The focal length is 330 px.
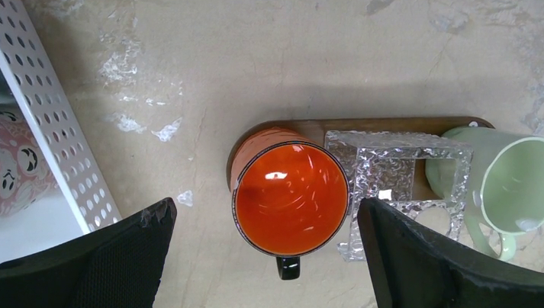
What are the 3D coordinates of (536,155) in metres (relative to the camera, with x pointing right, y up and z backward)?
(0.238, -0.002, -0.278)

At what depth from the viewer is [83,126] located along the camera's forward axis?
313mm

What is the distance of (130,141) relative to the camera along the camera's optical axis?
1.057 feet

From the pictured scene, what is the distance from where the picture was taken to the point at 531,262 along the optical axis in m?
0.43

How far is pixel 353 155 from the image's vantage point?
254 mm

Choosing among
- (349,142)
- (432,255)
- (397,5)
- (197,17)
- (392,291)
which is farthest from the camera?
(397,5)

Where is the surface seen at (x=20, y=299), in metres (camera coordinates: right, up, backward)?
(-0.049, -0.029, -0.068)

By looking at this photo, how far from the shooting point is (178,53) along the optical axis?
312mm

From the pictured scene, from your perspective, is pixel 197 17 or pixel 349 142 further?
pixel 197 17

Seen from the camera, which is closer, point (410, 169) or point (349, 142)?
point (349, 142)

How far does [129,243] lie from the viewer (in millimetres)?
109

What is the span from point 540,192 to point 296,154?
226 millimetres

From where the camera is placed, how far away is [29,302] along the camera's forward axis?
7.0 centimetres

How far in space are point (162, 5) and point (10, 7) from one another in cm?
11.2

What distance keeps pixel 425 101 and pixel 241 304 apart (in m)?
0.31

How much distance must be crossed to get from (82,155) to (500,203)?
1.270 feet

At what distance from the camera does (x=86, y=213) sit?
26.3cm
